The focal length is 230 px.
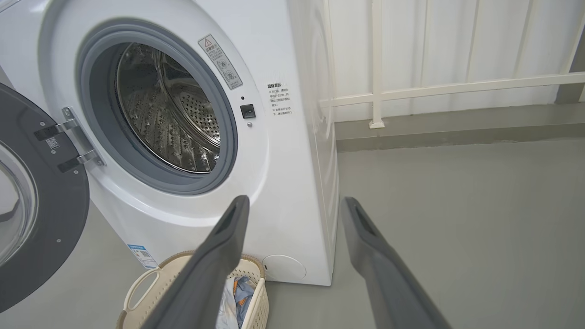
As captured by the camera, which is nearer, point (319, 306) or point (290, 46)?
point (290, 46)

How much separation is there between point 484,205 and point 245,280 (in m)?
0.708

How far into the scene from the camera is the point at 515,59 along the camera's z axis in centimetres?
92.5

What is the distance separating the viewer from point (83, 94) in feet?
1.367

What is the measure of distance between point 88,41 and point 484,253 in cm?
91.9

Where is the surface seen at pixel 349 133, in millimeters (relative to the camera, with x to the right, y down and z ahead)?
(276, -148, 1139)

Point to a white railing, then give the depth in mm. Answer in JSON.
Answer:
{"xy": [378, 89], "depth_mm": 1060}

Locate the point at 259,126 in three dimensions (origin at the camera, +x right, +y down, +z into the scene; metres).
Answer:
(-0.054, -0.060, 0.380)

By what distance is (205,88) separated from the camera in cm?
35.9

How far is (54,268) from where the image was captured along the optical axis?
448mm

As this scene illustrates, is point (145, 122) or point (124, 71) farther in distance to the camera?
point (145, 122)

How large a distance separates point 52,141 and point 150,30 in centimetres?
30.8

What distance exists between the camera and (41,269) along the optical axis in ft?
1.405

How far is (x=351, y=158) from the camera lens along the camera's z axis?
3.527 ft

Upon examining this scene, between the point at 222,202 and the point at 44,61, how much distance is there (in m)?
0.414

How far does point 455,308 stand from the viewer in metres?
0.464

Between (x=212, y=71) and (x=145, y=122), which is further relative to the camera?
(x=145, y=122)

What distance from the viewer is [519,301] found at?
17.62 inches
